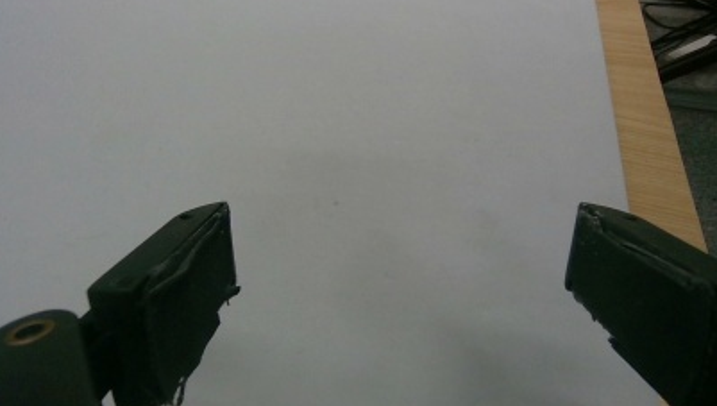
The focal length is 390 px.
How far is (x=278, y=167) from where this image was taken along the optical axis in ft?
0.568

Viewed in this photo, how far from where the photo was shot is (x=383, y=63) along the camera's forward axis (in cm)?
21.1

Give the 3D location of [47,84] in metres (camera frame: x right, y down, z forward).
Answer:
(-0.165, -0.063, 0.207)

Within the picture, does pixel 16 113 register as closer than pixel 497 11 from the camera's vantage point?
Yes

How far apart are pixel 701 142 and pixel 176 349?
3.789ft

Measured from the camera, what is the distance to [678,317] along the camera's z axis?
0.216 ft

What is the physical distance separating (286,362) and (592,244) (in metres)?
0.098

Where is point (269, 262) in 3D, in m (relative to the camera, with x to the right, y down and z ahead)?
(-0.034, 0.022, 0.149)

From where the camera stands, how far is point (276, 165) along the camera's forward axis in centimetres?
17.3

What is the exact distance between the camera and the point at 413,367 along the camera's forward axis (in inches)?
5.04

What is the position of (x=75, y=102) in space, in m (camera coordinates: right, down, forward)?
(-0.144, -0.051, 0.199)

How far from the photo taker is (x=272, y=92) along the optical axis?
0.654 feet

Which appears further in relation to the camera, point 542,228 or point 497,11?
point 497,11

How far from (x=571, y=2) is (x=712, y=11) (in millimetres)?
1160

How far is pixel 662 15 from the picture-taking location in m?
1.065

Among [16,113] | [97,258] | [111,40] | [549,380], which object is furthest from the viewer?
[111,40]

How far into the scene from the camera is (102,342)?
0.202 feet

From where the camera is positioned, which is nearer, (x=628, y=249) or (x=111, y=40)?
(x=628, y=249)

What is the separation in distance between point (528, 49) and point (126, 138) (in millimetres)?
217

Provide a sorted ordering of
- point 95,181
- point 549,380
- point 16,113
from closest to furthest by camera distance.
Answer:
point 549,380, point 95,181, point 16,113

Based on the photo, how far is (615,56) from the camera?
0.760 feet

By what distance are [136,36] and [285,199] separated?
154 millimetres

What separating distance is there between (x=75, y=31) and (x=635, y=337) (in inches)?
11.99
